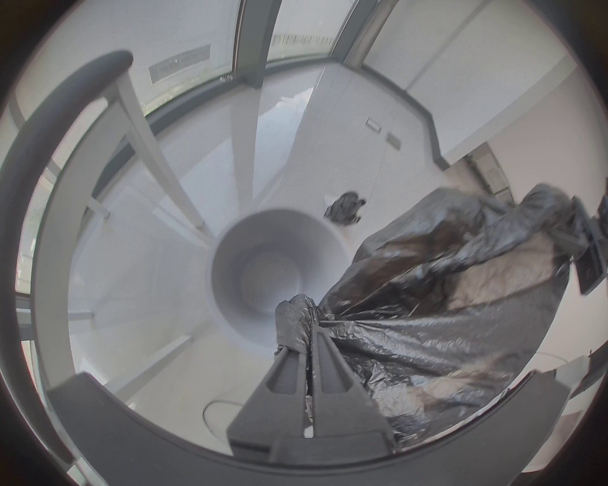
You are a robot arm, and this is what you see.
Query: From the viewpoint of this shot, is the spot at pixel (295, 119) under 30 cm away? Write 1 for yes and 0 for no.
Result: 0
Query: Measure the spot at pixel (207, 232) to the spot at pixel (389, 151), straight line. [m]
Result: About 1.024 m.
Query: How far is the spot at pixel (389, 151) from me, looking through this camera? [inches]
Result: Estimated at 32.5 in.
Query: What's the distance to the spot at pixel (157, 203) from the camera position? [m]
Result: Approximately 0.399 m.
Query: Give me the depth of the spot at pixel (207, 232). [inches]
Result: I'd say 17.0 in.
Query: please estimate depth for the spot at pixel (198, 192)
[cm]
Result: About 45.1 cm from the camera.
